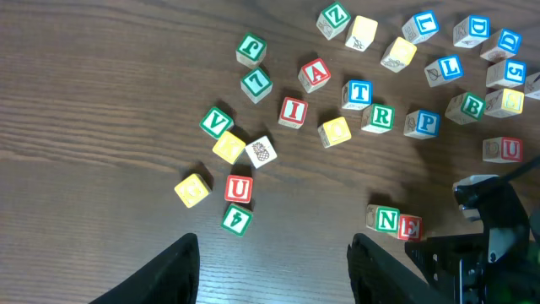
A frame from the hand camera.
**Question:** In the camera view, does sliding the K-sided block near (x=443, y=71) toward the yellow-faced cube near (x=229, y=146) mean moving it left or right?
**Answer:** left

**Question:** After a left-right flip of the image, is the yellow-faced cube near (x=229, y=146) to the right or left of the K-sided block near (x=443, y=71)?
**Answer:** right

